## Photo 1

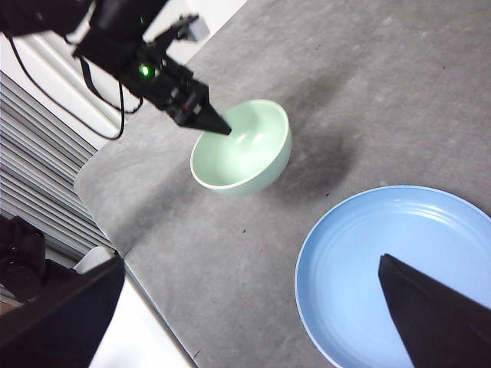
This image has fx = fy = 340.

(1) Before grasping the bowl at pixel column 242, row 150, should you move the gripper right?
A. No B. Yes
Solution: A
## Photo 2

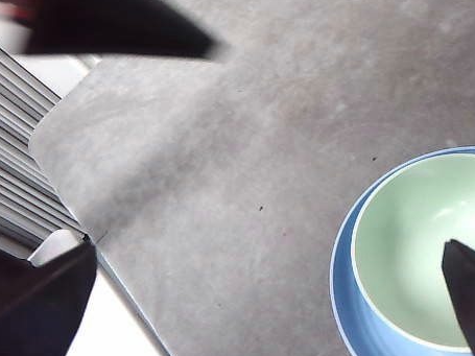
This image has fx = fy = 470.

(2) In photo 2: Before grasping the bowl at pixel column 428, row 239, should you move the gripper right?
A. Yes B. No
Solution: A
